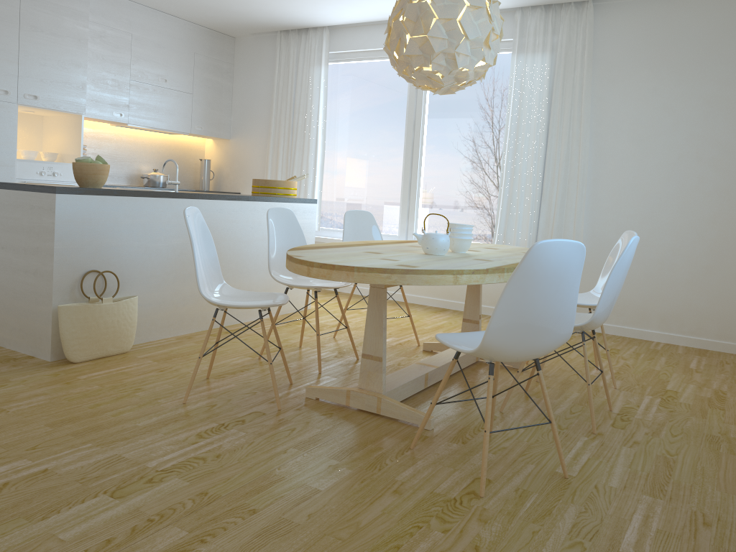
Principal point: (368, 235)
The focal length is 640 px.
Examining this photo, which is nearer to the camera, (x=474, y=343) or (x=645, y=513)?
(x=645, y=513)

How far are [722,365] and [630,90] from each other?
221 cm

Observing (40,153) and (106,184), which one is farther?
(106,184)

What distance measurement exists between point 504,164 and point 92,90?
3759 mm

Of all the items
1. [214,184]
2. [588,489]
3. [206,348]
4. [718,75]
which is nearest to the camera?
[588,489]

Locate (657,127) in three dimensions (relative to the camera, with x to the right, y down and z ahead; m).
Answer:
(2.28, -0.85, 5.02)

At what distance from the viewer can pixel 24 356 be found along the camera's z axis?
351 cm

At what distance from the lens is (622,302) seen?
5.18m

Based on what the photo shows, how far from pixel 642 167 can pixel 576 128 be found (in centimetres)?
61

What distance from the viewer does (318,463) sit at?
93.4 inches

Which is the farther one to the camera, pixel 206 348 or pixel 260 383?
pixel 206 348

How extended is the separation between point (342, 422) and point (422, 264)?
2.58 ft

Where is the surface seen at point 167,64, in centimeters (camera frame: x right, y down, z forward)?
(-203, -174, 645)

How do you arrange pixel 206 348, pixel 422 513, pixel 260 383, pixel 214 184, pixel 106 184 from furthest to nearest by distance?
pixel 214 184, pixel 106 184, pixel 206 348, pixel 260 383, pixel 422 513

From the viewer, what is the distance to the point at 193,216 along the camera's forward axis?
122 inches

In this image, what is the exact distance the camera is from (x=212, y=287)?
3.16 m

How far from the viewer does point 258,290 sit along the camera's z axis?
489 centimetres

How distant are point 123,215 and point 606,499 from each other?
2.95 metres

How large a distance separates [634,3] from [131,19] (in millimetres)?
4481

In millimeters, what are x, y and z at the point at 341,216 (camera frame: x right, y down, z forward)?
(-275, -201, 6663)

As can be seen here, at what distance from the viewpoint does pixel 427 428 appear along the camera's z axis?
9.14 ft

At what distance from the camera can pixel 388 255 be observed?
3.05 m

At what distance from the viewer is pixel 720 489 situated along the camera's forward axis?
2366mm
